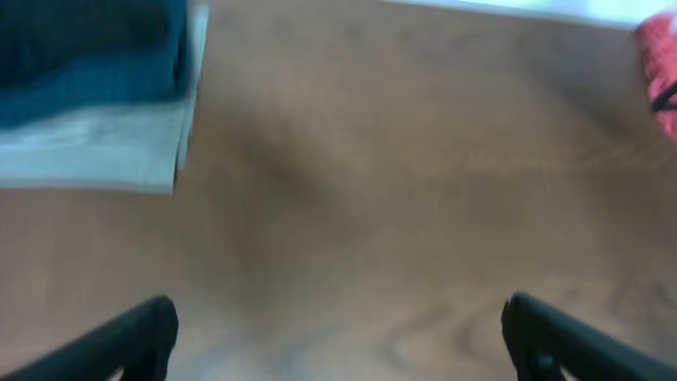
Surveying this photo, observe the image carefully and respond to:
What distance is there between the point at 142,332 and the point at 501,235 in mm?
477

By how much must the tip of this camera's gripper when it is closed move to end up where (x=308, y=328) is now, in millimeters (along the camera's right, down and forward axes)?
(-35, 114, 275)

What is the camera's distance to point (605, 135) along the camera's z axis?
1.967ft

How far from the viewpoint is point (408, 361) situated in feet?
1.248

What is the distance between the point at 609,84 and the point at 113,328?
2.794 ft

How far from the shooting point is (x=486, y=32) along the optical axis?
632 mm

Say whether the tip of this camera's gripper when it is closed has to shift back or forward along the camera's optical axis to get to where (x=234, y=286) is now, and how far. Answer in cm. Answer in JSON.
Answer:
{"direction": "forward", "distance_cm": 27.5}

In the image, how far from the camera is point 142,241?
36.6 cm

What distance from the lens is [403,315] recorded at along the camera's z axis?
1.309ft

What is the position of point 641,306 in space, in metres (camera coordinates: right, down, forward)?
(0.424, 0.162, 0.480)

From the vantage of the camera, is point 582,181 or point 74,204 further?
point 582,181

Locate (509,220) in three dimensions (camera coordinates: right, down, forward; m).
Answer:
(0.238, 0.041, 0.485)

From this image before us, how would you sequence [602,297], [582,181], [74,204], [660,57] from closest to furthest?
[74,204] → [602,297] → [582,181] → [660,57]

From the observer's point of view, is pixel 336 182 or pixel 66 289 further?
pixel 336 182

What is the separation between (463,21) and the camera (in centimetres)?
62.9

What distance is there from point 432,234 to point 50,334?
41.9 cm

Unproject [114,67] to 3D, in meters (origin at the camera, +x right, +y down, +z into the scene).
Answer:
(-0.241, -0.132, 0.361)

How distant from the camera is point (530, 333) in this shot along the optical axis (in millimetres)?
81

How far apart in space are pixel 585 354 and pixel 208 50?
1.725 feet

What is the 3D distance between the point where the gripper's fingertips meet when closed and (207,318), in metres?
0.308

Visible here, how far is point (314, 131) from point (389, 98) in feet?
0.441

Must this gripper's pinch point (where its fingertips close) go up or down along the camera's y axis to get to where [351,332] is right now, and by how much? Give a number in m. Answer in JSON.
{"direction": "down", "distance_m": 0.122}

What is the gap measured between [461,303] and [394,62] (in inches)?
14.62

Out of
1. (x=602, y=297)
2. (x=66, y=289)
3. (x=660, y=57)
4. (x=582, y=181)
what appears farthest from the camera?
(x=660, y=57)

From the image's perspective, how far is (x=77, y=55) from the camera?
1.140ft

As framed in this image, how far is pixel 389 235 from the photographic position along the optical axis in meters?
0.435
